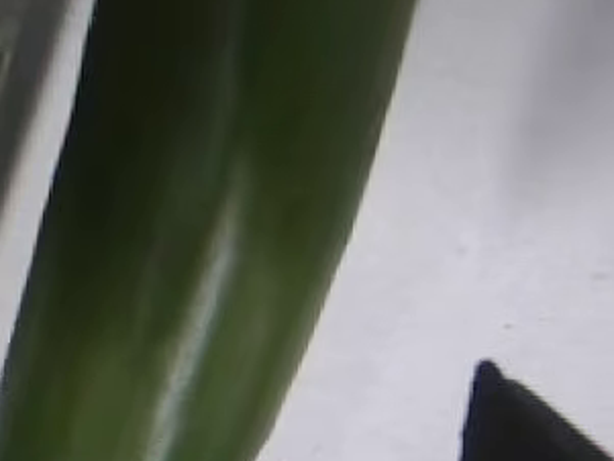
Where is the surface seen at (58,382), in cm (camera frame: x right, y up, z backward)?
(-3.7, -2.3, -14.8)

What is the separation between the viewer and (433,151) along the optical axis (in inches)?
6.69

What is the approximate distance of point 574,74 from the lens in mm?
163

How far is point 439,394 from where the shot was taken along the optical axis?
189 millimetres

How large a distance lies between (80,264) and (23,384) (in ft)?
0.076

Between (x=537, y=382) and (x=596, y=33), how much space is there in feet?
0.210

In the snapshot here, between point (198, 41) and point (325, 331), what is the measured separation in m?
0.072

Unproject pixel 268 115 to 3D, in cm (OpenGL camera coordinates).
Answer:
(-0.5, 1.6, -13.5)

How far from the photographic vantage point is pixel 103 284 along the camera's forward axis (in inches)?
5.59

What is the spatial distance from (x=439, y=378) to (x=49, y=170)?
3.19 inches

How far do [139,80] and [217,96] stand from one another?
0.011 m

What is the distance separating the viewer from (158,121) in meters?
0.135

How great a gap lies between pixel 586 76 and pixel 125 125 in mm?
74

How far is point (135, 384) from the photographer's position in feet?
0.478

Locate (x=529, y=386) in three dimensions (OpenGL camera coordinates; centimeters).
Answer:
(4.0, -2.9, -18.7)

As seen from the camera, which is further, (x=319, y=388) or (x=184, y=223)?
(x=319, y=388)

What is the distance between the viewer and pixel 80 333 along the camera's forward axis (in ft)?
0.475

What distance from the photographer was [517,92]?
6.48 inches

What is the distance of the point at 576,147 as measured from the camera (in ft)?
0.550
